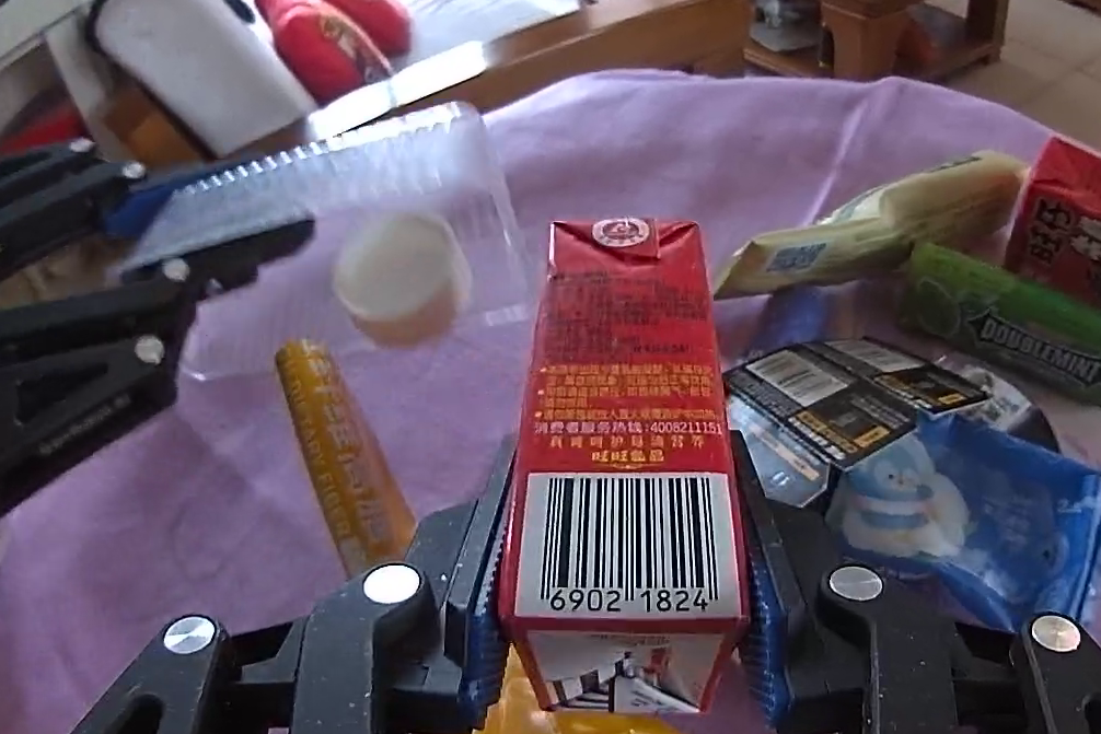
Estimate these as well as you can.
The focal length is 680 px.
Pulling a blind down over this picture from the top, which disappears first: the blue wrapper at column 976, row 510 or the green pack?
The green pack.
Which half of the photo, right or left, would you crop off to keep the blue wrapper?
Left.
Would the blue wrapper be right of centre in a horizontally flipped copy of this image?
No.
